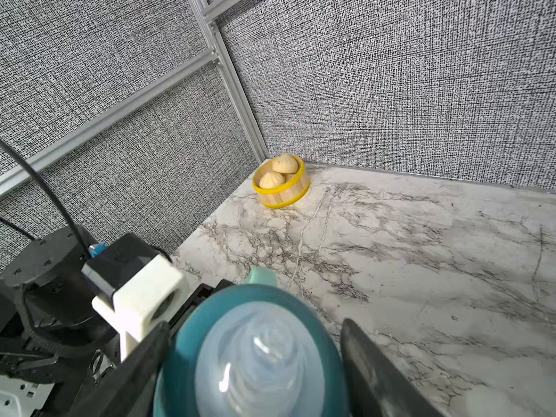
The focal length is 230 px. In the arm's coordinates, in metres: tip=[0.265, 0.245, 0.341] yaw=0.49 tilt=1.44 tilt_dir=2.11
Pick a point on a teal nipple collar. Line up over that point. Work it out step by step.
Teal nipple collar: at (180, 361)
Where the gripper would land: (257, 335)
Error right in the image ~ -0.018 m
Error up in the image ~ -0.014 m
Image right, in the arm's axes = (cos(yaw), sin(yaw)) = (cos(0.49), sin(0.49)) = (0.882, 0.471)
Image up, in the arm's axes = (-sin(yaw), cos(yaw)) = (-0.471, 0.882)
Move = error right * image right + error up * image up = -0.018 * (0.882, 0.471) + (-0.014) * (-0.471, 0.882) = (-0.009, -0.021) m
New position = tip + move = (0.265, 0.245) + (-0.009, -0.021) = (0.256, 0.224) m
Length of the move = sqrt((-0.009)**2 + (-0.021)**2) = 0.023 m
Lined up before the move (within 0.02 m)? 0.023 >= 0.02, so no
